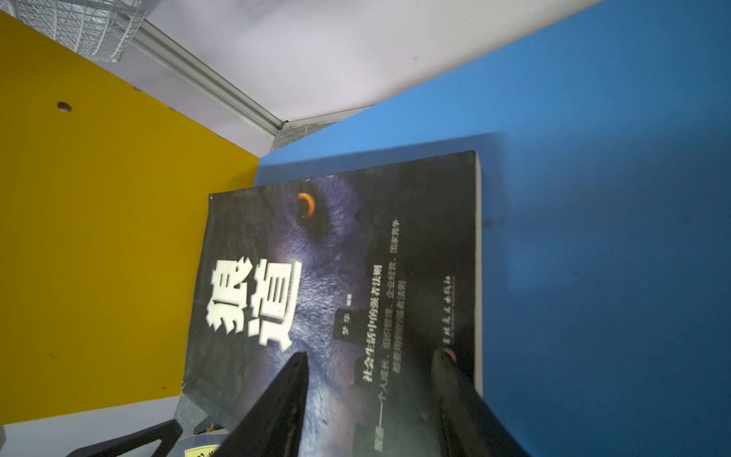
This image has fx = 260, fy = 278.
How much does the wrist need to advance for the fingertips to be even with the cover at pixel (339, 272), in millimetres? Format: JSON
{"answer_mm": 45}
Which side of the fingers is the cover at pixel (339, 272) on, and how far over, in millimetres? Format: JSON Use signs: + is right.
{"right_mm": -14}
